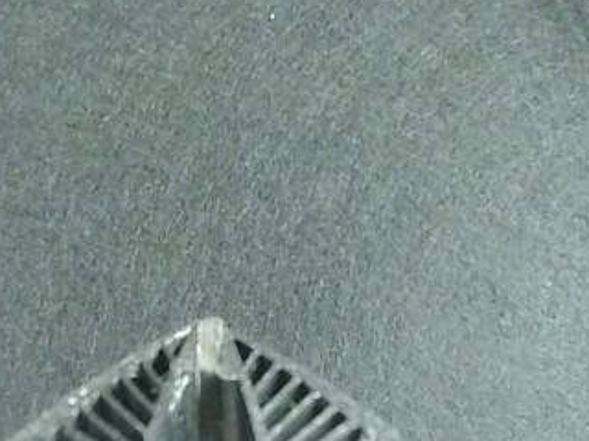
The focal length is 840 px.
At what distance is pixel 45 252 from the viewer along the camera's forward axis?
18.7 cm

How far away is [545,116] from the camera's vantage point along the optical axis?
21.4cm

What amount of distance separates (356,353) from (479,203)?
49 mm

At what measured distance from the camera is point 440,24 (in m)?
0.224

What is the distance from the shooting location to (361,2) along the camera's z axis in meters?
0.225

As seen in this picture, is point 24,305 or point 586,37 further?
point 586,37

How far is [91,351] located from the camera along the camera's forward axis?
17.9cm

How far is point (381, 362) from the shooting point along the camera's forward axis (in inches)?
7.20

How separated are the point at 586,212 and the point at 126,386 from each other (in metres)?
0.134

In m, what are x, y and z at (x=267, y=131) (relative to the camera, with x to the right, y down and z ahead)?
(-0.007, -0.022, 0.205)

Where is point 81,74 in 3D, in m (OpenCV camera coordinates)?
(-0.053, -0.037, 0.208)

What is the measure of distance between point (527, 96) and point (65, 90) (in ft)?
0.384

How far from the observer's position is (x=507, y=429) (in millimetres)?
180

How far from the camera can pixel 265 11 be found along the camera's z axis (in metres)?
0.221

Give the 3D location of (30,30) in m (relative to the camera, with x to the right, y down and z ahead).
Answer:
(-0.067, -0.048, 0.212)

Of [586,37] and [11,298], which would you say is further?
[586,37]

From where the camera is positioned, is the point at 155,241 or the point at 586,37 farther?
the point at 586,37

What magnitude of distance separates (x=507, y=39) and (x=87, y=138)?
0.113 meters

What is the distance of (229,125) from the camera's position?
0.673 ft

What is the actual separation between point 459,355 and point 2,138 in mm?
118
